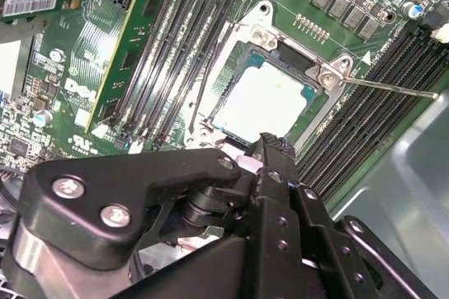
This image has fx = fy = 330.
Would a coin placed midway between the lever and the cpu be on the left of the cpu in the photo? No
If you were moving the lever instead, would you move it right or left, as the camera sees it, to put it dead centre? Left
